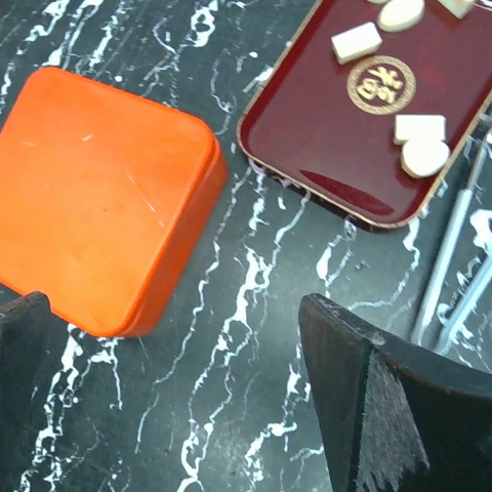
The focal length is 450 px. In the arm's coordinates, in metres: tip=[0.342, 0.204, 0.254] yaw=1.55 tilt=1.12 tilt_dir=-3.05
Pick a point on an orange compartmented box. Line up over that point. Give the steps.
Orange compartmented box: at (87, 210)
Going straight down, the gripper lands at: (250, 334)
Offset right in the image ≈ -0.117 m
Offset up in the image ≈ 0.096 m
Image right, in the arm's axes = (cos(yaw), sin(yaw)) = (cos(1.55), sin(1.55)) = (0.021, 1.000)
Image up, in the arm's axes = (-sin(yaw), cos(yaw)) = (-1.000, 0.021)
Move = offset right × image right + offset up × image up = -0.117 × (0.021, 1.000) + 0.096 × (-1.000, 0.021) = (-0.098, -0.115) m
Target = tip + move = (0.342, 0.204) + (-0.098, -0.115) = (0.244, 0.089) m
Distance to move = √((-0.098)² + (-0.115)²) = 0.151 m
Lined up before moving (within 0.02 m)? 0.151 ≥ 0.02, so no
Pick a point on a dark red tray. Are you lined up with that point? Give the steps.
Dark red tray: at (314, 133)
Going straight down, the gripper lands at: (250, 334)
Offset right in the image ≈ 0.064 m
Offset up in the image ≈ 0.172 m
Image right, in the arm's axes = (cos(yaw), sin(yaw)) = (cos(1.55), sin(1.55)) = (0.021, 1.000)
Image up, in the arm's axes = (-sin(yaw), cos(yaw)) = (-1.000, 0.021)
Move = offset right × image right + offset up × image up = 0.064 × (0.021, 1.000) + 0.172 × (-1.000, 0.021) = (-0.171, 0.068) m
Target = tip + move = (0.342, 0.204) + (-0.171, 0.068) = (0.171, 0.272) m
Distance to move = √((-0.171)² + 0.068²) = 0.184 m
Lined up (within 0.02 m)? 0.184 ≥ 0.02, so no
